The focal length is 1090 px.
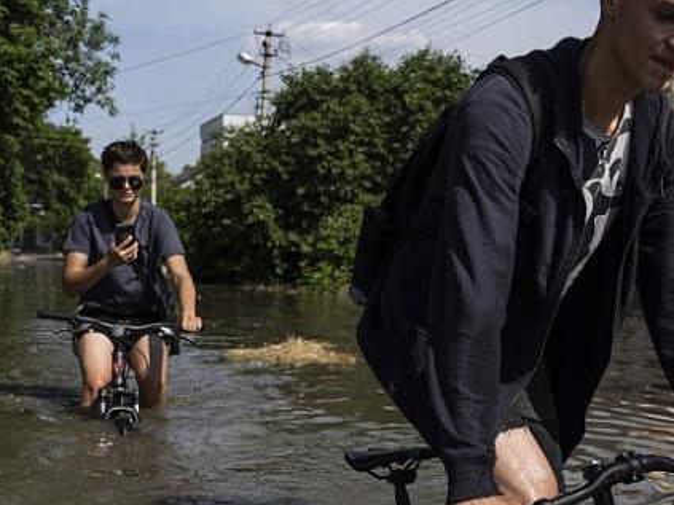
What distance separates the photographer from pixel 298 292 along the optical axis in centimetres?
3143

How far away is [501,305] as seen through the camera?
8.37ft

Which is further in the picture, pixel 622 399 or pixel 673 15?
pixel 622 399

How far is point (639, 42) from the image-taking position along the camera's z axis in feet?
8.84

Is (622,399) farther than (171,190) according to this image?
No

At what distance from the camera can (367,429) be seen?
282 inches

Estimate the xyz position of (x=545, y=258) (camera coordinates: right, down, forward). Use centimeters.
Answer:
(55, 2, 283)

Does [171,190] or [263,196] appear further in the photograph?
[171,190]

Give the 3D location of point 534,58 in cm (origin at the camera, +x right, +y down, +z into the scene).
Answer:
(52, -50, 286)

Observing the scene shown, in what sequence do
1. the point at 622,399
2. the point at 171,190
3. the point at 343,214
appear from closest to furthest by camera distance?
the point at 622,399 < the point at 343,214 < the point at 171,190

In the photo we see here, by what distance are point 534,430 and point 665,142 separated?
0.94 metres

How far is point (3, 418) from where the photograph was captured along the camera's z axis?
24.2ft

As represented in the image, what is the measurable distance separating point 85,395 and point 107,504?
259cm

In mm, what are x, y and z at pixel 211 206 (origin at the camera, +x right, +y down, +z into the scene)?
(-4177, -1513, 36918)

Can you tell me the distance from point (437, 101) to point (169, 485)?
28935 millimetres

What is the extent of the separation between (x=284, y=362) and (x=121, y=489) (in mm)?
5987

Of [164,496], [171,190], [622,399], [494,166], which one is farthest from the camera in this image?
[171,190]

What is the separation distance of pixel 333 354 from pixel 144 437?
5.17 metres

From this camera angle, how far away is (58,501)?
196 inches

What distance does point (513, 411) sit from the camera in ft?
10.5

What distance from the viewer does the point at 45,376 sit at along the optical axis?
9775mm

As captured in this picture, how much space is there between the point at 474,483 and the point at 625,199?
1026 millimetres

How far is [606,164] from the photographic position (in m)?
2.93
